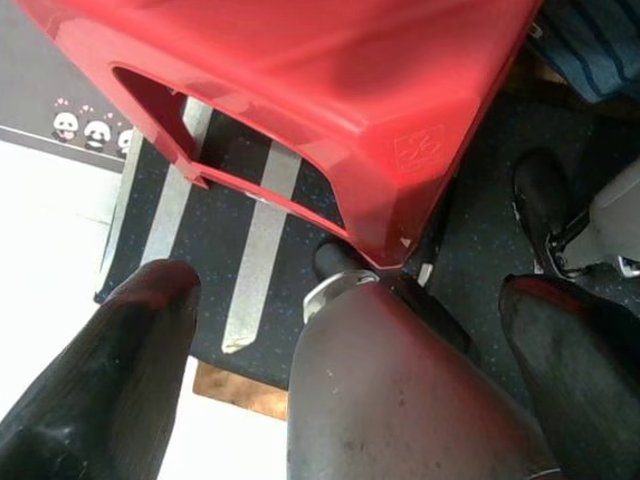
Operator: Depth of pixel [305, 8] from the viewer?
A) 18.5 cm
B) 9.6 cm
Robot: A)
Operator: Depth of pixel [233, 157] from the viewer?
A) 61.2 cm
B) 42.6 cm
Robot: A)
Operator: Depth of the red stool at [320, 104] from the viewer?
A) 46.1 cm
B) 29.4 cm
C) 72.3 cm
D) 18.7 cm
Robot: D)
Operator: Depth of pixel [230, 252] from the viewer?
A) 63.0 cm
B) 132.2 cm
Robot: A)
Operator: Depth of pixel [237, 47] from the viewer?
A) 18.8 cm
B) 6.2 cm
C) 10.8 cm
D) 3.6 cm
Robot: A)
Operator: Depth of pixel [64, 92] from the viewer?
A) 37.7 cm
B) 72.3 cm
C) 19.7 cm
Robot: B)
